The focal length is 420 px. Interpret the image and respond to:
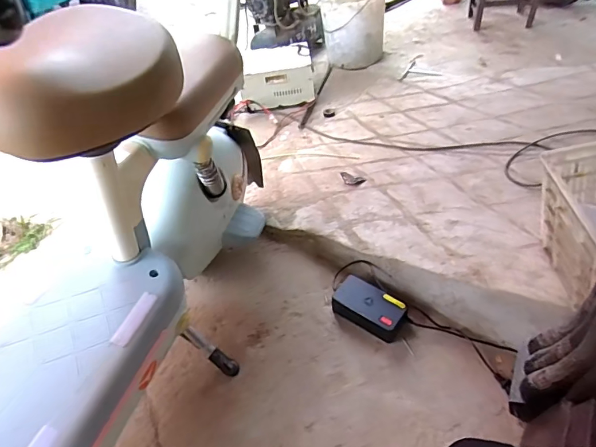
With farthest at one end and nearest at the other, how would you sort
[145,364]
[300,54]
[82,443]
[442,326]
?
[300,54]
[442,326]
[145,364]
[82,443]

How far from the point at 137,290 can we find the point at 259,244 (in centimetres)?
47.9

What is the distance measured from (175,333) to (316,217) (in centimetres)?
51.4

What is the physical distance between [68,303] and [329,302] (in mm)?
572

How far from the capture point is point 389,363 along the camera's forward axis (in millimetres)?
937

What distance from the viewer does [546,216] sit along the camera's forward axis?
2.756 feet

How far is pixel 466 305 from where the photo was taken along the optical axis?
944mm

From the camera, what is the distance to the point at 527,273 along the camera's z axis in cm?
88.0

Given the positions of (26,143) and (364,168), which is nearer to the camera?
(26,143)

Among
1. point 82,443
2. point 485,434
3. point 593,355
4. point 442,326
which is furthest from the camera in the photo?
point 442,326

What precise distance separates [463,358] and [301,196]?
2.078 ft

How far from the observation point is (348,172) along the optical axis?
4.303 ft

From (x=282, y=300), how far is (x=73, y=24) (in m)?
0.746

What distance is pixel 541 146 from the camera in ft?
3.772

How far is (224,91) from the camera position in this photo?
839 millimetres

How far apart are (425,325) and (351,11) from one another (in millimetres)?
1339

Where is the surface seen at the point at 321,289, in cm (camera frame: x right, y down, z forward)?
(6.1, 16.8, 107.2)

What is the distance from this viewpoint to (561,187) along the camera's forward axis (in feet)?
2.371

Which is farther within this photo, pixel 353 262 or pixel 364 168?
pixel 364 168

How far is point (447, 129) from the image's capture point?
1418 mm

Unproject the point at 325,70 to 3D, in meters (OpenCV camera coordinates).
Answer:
(0.129, -0.709, 1.947)

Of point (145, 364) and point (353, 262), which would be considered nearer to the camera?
point (145, 364)

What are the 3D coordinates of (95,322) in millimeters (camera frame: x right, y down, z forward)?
(-342, 167, 710)
